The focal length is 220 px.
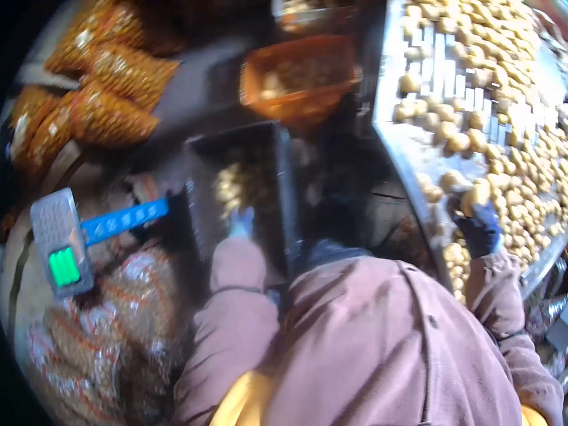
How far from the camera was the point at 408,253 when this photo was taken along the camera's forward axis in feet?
3.684

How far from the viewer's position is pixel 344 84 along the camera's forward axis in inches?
19.80

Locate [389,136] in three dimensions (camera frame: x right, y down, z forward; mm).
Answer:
(199, -151, 369)

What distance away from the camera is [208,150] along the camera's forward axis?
1.065 m

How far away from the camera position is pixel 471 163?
334 millimetres

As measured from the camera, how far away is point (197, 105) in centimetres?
100.6

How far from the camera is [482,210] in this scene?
233 mm

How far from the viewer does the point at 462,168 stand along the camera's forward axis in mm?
344

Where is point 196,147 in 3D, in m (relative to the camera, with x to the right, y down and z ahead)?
(-0.479, -0.350, 1.071)

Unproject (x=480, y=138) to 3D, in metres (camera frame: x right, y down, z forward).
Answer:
(0.423, -0.173, 0.312)

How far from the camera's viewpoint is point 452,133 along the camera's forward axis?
0.327 meters

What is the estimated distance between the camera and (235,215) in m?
0.613
